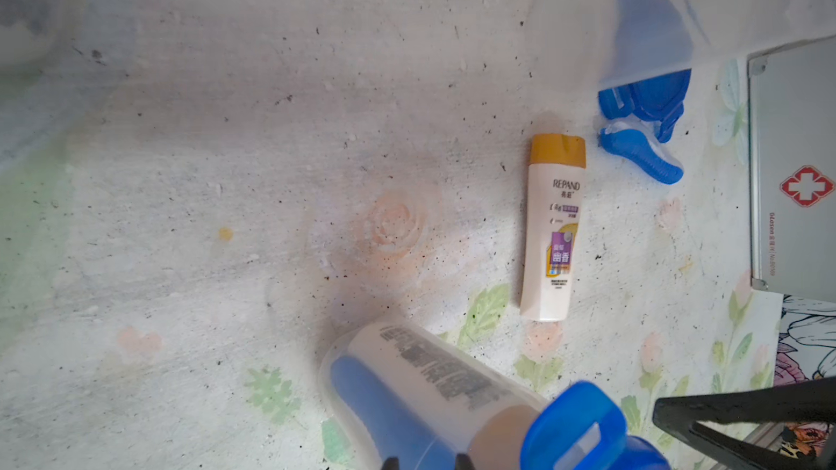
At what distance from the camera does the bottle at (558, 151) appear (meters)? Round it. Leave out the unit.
0.24
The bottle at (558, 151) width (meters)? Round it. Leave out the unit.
0.04
